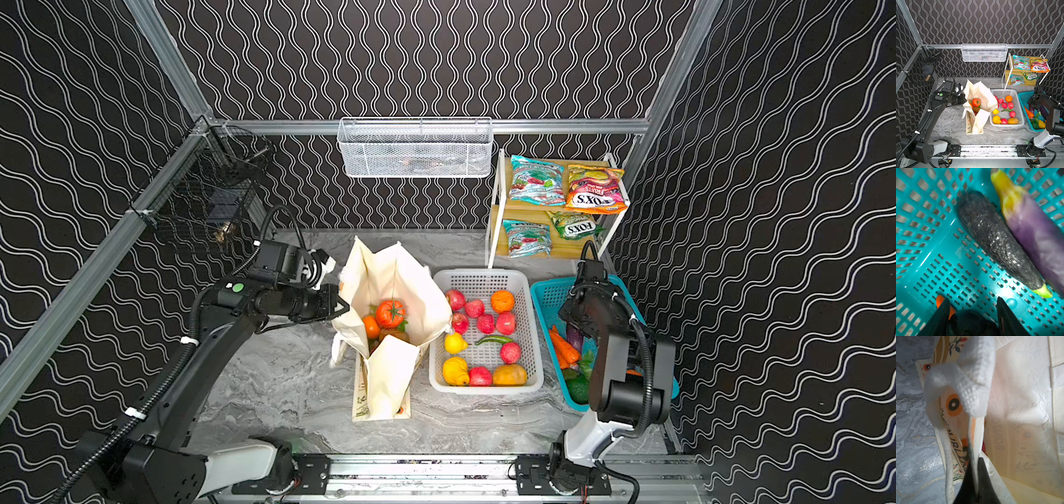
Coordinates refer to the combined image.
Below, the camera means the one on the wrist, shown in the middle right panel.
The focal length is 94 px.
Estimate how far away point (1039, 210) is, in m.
0.09
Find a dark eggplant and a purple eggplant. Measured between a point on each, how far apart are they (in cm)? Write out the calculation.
Dark eggplant: at (996, 240), depth ≈ 9.6 cm
Purple eggplant: at (1054, 247), depth ≈ 9.2 cm
Offset in the image plane ≈ 5.7 cm
Depth offset = 9.6 - 9.2 = 0.4 cm
Distance = sqrt(offset in the image plane^2 + depth offset^2) = sqrt(5.7^2 + 0.4^2) = 5.7 cm
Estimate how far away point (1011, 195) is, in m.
0.09
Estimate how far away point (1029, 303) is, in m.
0.14
